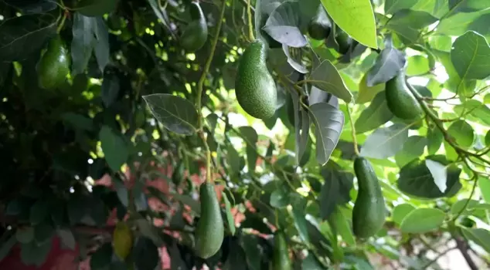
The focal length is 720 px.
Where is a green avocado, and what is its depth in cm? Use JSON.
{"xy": [367, 201], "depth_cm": 118.1}
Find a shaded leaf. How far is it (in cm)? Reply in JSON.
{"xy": [326, 129], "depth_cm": 104.1}
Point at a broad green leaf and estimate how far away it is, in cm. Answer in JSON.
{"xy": [425, 180], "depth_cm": 132.4}
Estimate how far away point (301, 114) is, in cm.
115.3
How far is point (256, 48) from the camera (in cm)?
100.9
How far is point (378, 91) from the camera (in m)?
1.321
